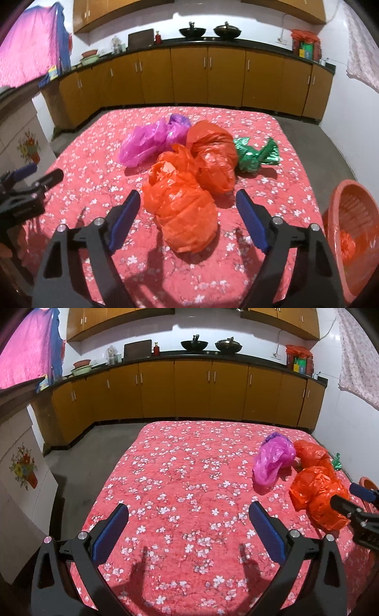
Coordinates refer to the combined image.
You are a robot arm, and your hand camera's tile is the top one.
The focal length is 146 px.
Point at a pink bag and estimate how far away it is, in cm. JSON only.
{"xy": [144, 144], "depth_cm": 21.1}
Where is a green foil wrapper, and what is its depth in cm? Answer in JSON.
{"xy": [256, 154], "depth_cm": 19.2}
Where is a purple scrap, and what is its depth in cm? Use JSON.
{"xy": [178, 119], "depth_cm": 24.2}
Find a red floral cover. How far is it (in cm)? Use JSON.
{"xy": [95, 189], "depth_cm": 19.3}
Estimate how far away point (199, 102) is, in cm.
154.5
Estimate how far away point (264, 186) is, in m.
0.188
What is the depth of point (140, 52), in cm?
123.5
